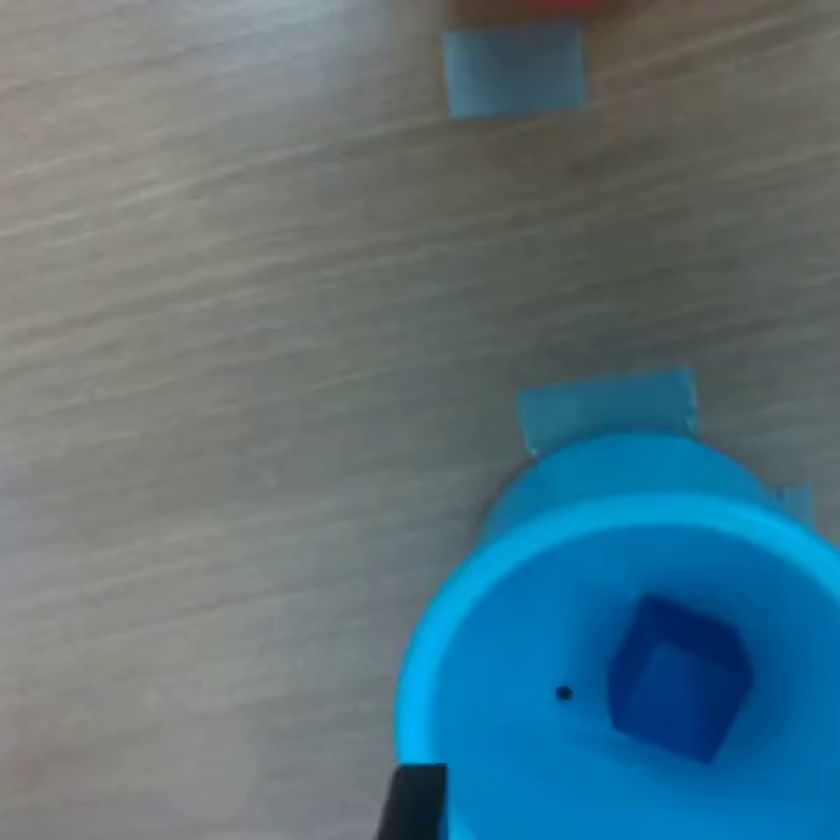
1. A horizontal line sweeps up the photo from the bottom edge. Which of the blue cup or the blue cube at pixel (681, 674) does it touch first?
the blue cube
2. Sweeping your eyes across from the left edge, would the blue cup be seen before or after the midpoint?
after
